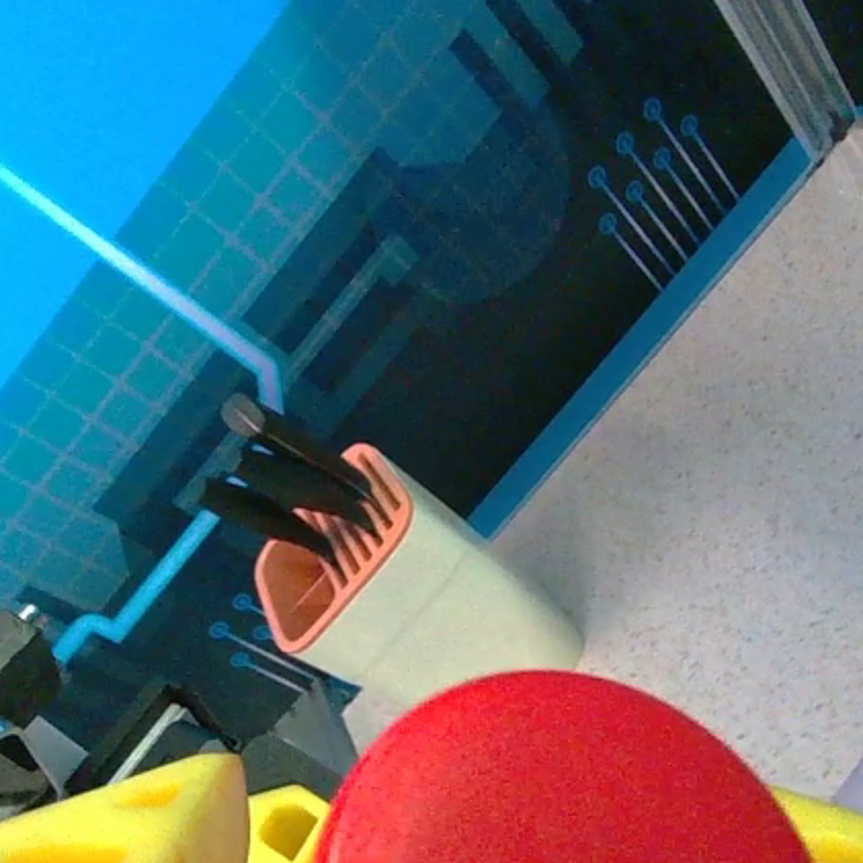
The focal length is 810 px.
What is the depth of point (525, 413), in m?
0.78
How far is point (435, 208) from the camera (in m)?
0.66
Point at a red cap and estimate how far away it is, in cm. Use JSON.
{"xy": [546, 825], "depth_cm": 5.1}
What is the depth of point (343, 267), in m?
0.66
